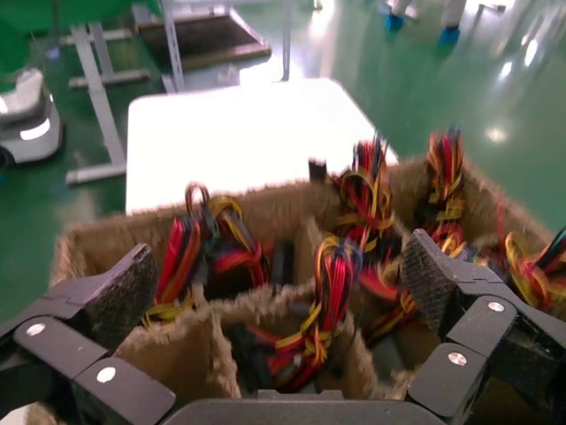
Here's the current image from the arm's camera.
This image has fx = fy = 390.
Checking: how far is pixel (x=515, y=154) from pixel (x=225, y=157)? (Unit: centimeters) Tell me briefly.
approx 169.0 cm
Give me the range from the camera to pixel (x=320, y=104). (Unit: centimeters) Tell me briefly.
That's 103.6 cm.
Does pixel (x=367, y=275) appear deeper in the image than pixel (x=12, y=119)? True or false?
False.
